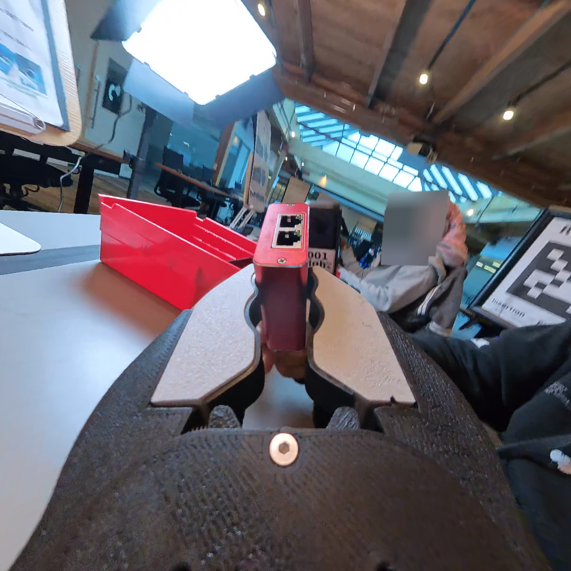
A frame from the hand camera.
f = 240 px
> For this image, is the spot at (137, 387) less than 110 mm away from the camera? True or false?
True
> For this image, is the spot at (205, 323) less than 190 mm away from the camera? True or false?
True
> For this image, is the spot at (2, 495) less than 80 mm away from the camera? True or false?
False
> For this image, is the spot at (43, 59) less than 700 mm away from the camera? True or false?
True
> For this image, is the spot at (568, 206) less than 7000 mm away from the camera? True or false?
True
